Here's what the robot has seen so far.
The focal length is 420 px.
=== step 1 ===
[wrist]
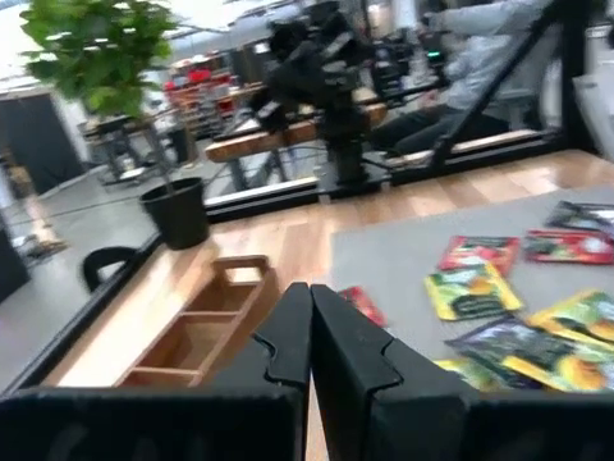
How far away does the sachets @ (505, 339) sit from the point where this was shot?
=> 31.7 centimeters
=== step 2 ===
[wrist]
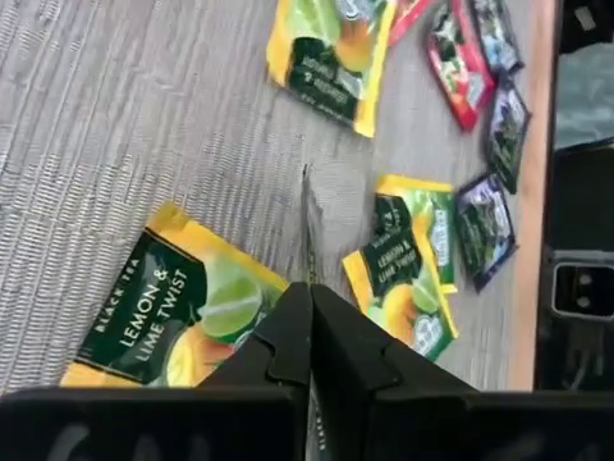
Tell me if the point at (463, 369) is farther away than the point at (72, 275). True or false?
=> true
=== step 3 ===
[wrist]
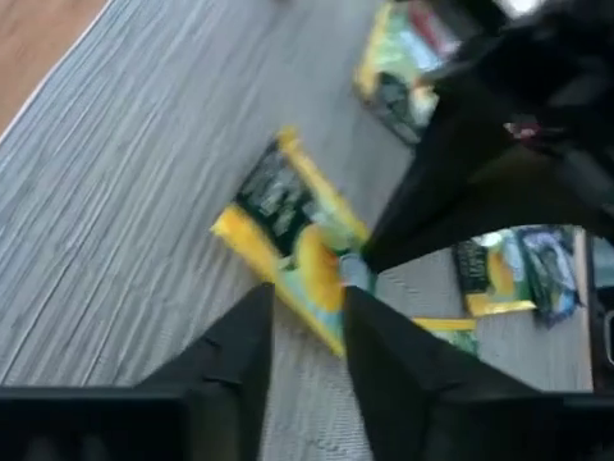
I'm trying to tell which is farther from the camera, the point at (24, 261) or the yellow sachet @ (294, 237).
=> the yellow sachet @ (294, 237)
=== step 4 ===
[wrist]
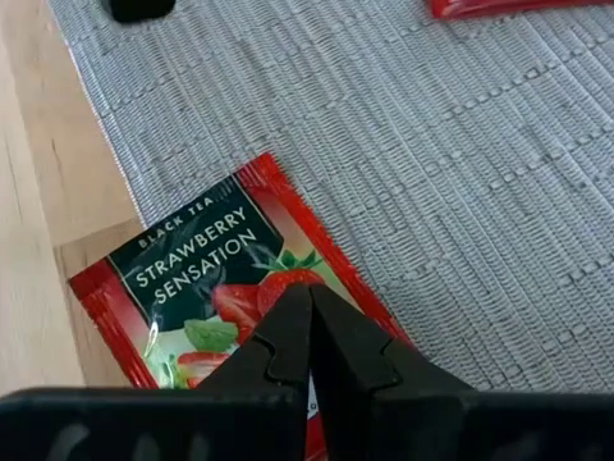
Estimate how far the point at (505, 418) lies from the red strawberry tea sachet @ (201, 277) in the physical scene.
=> 9.6 centimeters
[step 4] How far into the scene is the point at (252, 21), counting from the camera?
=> 15.2 centimeters
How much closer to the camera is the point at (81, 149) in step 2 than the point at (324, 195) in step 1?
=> 59.2 centimeters
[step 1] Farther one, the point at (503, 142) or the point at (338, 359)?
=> the point at (503, 142)
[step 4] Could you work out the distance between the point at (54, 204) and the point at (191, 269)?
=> 6.2 centimeters
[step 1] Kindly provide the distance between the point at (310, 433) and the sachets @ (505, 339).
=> 16.1 centimeters
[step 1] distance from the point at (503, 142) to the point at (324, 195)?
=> 31.2 centimeters
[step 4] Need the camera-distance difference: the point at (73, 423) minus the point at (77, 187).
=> -10.8 centimeters
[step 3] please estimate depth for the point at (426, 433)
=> 6.3 centimeters
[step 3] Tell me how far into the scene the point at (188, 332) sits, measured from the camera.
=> 11.6 centimeters
